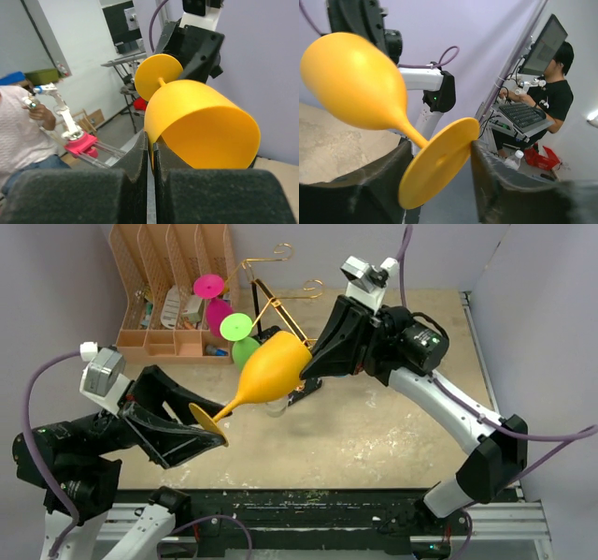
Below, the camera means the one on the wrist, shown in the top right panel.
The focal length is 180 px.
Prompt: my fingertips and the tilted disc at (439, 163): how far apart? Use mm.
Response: 26 millimeters

